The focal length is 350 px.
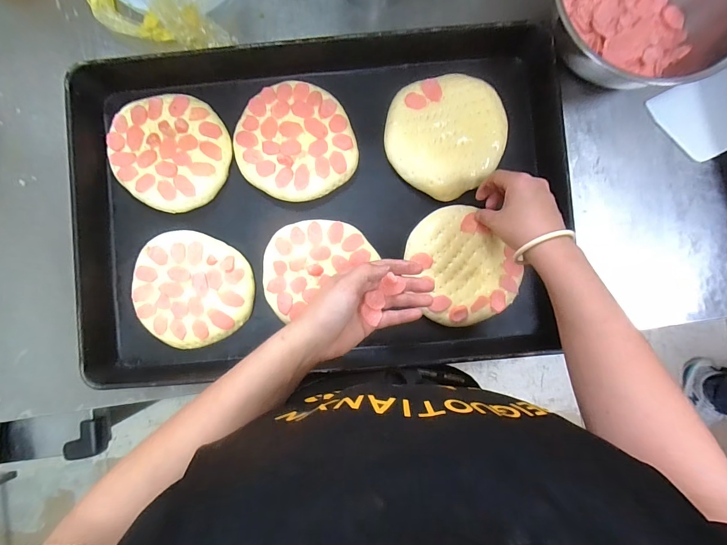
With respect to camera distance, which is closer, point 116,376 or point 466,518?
point 466,518

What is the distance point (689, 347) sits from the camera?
139.7 cm

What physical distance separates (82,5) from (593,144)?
0.718 metres

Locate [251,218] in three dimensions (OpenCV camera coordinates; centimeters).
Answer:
(-14.8, -7.1, 46.7)

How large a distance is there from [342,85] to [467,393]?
1.364 ft

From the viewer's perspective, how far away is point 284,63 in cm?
46.3

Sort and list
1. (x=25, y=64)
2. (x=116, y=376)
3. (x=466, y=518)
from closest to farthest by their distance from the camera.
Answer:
(x=466, y=518) < (x=116, y=376) < (x=25, y=64)

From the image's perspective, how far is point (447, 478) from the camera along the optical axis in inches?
6.56

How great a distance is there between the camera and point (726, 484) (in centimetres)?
23.8

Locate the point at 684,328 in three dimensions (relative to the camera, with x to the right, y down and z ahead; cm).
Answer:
(127.2, 22.2, 140.5)

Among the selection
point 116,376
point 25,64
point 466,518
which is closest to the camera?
point 466,518

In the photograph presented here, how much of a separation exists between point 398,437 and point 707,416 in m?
1.709

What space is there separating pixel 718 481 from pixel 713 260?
1.147ft

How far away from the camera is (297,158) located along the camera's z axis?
17.85 inches

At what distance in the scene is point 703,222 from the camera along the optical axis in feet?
1.522

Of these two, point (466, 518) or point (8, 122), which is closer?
point (466, 518)

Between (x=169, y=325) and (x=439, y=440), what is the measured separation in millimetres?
385

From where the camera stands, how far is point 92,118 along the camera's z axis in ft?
1.517

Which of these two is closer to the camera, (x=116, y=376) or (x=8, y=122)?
(x=116, y=376)

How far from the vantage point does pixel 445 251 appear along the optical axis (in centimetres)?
44.6

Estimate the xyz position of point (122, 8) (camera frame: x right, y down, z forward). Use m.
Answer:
(-0.333, -0.364, 0.490)

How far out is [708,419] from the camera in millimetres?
1292

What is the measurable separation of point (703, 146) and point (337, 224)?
489 mm
